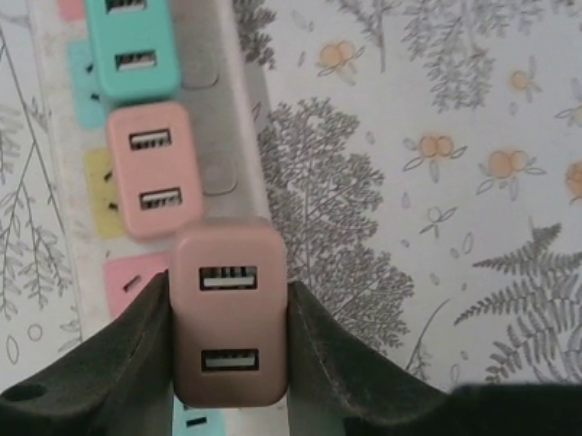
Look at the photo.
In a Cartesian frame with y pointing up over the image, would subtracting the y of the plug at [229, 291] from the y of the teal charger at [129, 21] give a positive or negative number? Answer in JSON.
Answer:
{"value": "positive"}
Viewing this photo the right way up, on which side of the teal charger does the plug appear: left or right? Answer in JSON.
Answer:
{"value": "right"}
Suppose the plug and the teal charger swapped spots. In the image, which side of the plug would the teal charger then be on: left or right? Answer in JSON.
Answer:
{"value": "right"}
